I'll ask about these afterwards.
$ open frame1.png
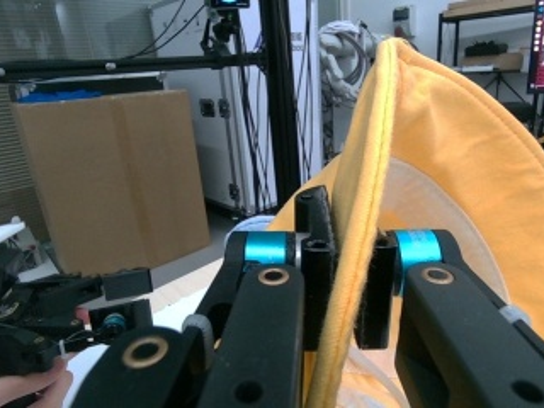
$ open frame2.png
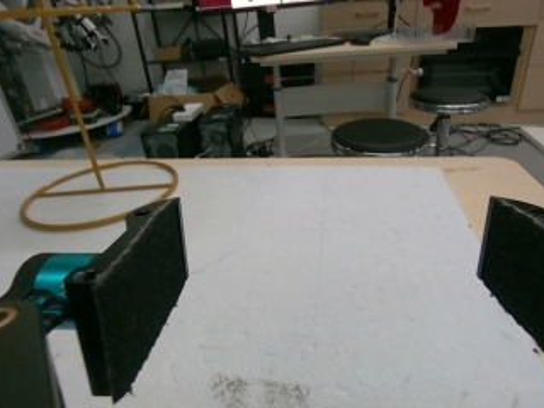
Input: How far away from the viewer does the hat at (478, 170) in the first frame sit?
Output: 0.16 m
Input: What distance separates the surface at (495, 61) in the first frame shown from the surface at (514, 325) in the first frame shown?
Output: 3.19 m
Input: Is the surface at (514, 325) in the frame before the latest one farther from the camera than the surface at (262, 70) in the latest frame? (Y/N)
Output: N
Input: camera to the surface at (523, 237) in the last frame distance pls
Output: 0.08 m
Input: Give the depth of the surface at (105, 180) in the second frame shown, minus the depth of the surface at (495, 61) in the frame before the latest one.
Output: -2.15 m
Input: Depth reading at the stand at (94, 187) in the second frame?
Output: 0.43 m
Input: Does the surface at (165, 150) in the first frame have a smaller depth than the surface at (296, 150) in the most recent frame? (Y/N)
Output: Y
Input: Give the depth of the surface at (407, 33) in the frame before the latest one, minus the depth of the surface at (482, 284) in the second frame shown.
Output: 2.85 m
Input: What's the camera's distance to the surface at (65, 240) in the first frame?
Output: 1.63 m
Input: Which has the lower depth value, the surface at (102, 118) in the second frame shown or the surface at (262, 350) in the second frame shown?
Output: the surface at (262, 350) in the second frame shown
